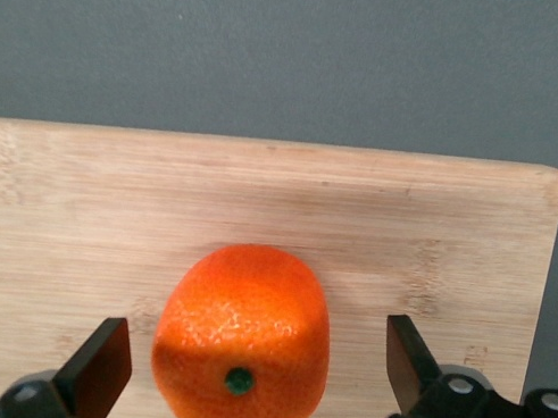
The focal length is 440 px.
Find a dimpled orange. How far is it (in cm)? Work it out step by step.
Location: (242, 354)
Edges: (153, 343), (329, 343)
Apparent size = 329 - 153 = 176 px
Physical size ~ 6.2 cm
Depth = focal length * physical size / apparent size = 440 * 6.2 / 176 = 15.5 cm
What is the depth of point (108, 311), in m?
0.202
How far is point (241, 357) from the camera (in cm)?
14.2
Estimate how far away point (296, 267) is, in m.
0.173
